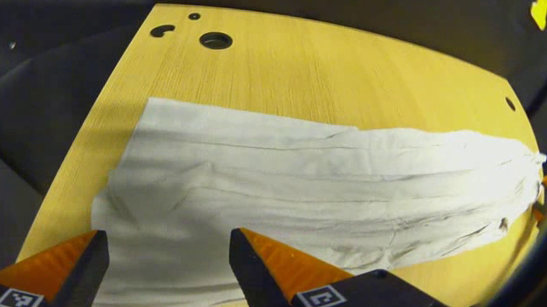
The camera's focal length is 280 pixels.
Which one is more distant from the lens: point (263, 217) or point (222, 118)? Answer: Point (222, 118)
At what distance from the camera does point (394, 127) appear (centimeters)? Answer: 36.5 cm
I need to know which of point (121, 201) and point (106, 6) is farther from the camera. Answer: Point (106, 6)
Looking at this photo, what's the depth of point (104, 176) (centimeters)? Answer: 22.4 cm
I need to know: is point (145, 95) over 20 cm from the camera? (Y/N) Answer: Y
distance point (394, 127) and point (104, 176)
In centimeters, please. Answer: 37.0 cm
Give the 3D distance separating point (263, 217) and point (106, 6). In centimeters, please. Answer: 52.3 cm
